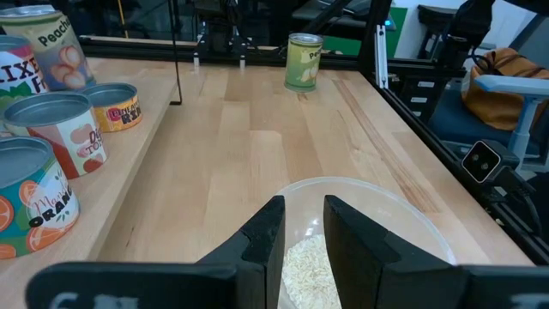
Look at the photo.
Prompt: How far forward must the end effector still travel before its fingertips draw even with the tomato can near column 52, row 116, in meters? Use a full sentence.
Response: For the fingertips to be even with the tomato can near column 52, row 116, the arm must advance 0.136m.

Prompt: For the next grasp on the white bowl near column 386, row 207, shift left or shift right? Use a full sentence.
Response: In the photo, the white bowl near column 386, row 207 is found to the right of the gripper.

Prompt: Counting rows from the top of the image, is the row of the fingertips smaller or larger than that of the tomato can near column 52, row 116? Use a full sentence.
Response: The row number is larger for the fingertips.

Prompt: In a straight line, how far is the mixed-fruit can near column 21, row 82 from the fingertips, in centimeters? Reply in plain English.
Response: Straight-line range from the fingertips to the mixed-fruit can near column 21, row 82: 33.1cm.

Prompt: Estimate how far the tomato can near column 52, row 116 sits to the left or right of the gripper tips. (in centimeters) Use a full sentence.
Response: The left-right offset of the tomato can near column 52, row 116 with respect to the end effector is 20.3cm left.

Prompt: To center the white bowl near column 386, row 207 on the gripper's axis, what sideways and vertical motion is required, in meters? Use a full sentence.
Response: To center the white bowl near column 386, row 207 on the tool axis, the gripper moves 0.094m right and 0.080m down.

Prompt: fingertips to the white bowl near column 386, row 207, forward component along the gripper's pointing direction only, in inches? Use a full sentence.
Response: Moving straight along its axis, the tool tip reaches the level of the white bowl near column 386, row 207 after 5.4in.

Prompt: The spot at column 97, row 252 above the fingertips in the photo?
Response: No.

